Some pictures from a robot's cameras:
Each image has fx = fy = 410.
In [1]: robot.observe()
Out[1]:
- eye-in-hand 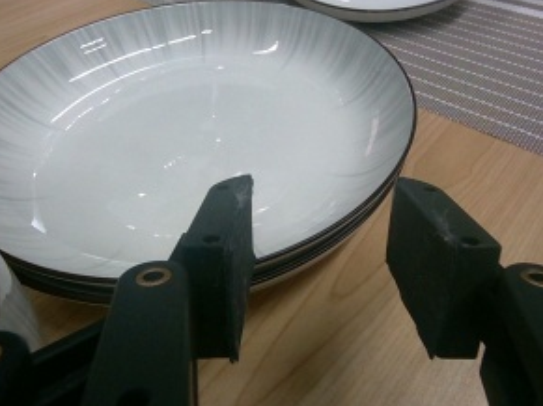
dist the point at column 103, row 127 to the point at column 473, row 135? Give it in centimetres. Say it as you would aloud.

Eighteen centimetres

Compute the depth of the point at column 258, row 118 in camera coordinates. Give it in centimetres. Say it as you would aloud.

Twenty centimetres

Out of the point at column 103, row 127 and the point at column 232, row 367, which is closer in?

The point at column 232, row 367

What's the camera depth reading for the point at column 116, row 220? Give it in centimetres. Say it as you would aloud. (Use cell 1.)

Sixteen centimetres

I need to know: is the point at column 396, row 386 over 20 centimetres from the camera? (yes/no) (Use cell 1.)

No

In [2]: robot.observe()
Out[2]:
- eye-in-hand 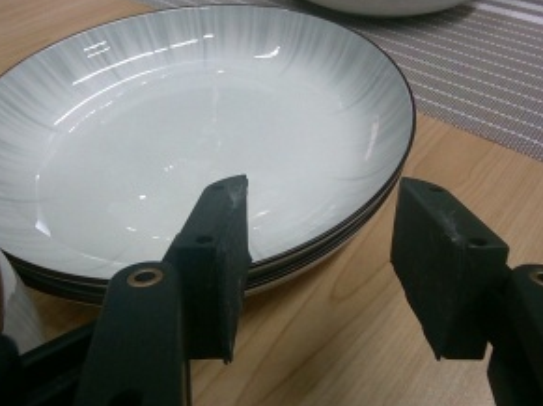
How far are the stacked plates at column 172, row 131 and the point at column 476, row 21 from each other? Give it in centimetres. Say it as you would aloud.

Twenty-four centimetres

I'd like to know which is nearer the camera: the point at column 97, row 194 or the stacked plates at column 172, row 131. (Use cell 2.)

The point at column 97, row 194

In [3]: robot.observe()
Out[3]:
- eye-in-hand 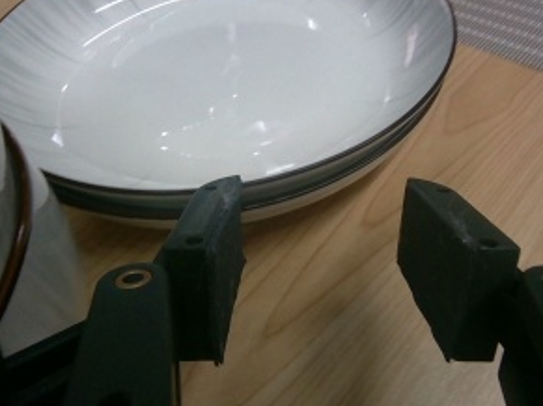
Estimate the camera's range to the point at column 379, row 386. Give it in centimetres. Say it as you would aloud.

Eleven centimetres

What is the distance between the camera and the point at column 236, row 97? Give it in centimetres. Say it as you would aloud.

Seventeen centimetres

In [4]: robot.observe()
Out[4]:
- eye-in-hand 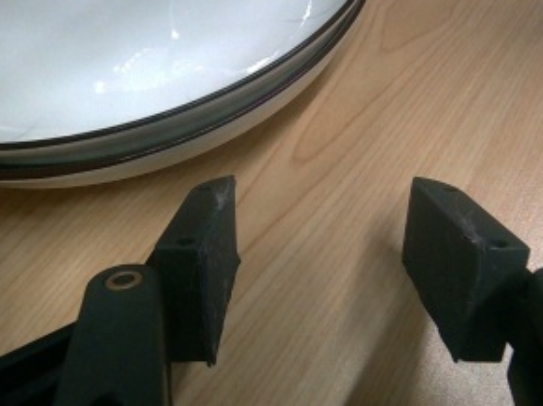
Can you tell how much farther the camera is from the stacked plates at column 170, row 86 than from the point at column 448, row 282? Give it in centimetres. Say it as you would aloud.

Five centimetres

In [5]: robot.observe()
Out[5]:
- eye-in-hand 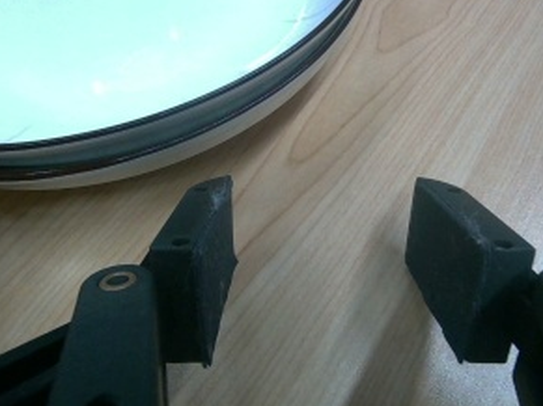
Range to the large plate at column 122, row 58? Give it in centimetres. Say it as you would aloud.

Fourteen centimetres

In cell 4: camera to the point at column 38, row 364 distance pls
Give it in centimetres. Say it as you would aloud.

Six centimetres

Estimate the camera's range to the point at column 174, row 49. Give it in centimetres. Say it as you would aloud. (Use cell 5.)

Fourteen centimetres

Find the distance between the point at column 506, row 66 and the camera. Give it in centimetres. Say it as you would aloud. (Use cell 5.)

Fourteen centimetres

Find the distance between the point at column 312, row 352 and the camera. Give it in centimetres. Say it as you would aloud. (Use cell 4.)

Ten centimetres

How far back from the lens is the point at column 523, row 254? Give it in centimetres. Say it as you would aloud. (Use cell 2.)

Fifteen centimetres

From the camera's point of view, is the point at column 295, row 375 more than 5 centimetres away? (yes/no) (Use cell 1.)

Yes

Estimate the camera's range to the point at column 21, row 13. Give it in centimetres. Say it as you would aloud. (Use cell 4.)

Fifteen centimetres

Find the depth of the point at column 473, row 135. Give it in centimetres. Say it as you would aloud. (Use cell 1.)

Twenty centimetres

